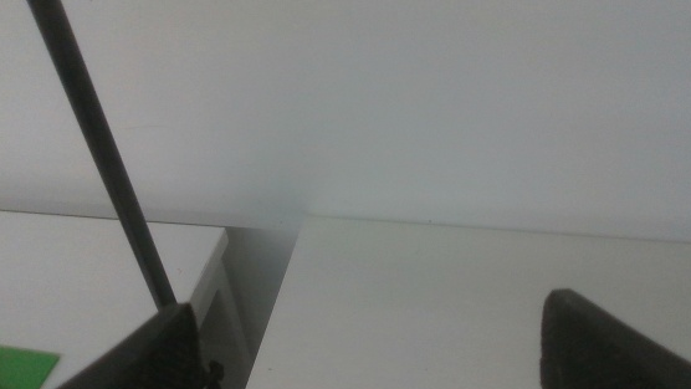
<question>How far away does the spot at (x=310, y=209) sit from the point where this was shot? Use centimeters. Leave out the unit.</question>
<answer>72.4</answer>
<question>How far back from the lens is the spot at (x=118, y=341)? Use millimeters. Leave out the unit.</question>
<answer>603</answer>
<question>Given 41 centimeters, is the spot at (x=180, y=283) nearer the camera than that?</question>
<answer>no</answer>
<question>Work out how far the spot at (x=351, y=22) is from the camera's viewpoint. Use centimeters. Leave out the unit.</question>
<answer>55.5</answer>
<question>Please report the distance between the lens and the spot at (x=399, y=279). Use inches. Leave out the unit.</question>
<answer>25.0</answer>
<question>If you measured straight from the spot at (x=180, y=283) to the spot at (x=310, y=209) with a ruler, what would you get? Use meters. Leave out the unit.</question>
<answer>0.180</answer>
